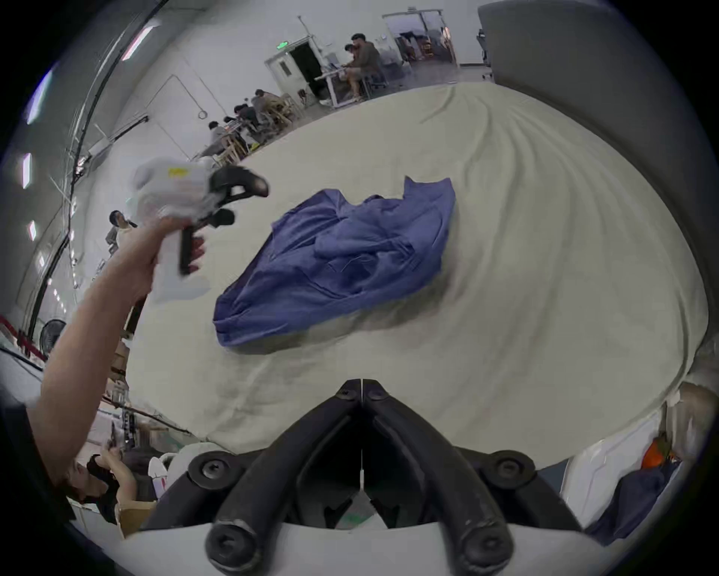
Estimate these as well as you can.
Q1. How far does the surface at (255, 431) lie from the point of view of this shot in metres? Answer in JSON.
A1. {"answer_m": 0.234}

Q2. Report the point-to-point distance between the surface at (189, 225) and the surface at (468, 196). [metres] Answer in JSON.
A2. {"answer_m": 0.421}

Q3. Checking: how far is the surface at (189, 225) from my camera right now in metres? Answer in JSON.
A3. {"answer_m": 0.227}

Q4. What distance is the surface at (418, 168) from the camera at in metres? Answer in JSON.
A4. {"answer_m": 0.373}

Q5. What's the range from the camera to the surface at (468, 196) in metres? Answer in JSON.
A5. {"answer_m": 0.293}

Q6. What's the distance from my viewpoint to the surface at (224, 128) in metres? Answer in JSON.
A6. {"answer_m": 3.225}

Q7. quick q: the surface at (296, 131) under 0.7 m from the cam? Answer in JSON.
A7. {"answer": false}

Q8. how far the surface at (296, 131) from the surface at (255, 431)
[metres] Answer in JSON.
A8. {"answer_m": 1.391}

